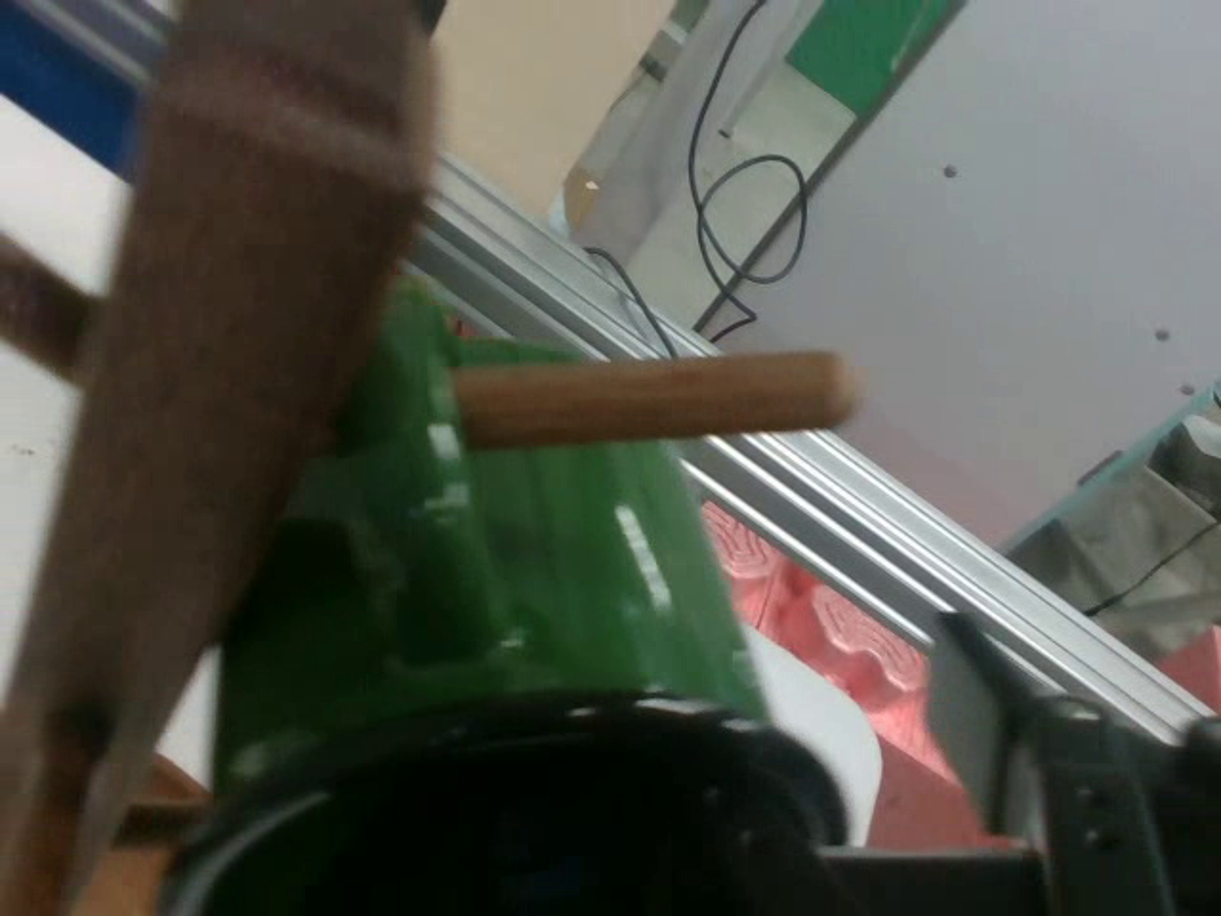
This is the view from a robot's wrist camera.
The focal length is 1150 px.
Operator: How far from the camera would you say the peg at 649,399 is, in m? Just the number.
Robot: 0.126
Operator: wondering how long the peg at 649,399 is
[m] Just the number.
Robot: 0.044
